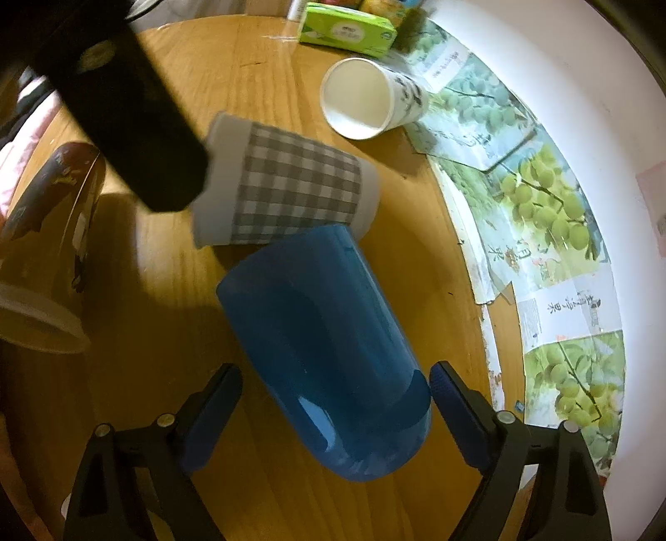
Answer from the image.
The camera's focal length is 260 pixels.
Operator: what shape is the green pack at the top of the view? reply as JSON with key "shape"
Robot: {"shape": "rectangular box"}
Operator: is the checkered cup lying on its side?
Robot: Yes, it's on its side.
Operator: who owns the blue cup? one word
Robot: Unknown
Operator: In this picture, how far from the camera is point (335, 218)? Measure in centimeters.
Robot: 11.8
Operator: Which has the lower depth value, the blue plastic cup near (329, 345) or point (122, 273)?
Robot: blue plastic cup near (329, 345)
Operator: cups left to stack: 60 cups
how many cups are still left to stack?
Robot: 60 cups left
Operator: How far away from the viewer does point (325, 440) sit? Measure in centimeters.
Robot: 9.1
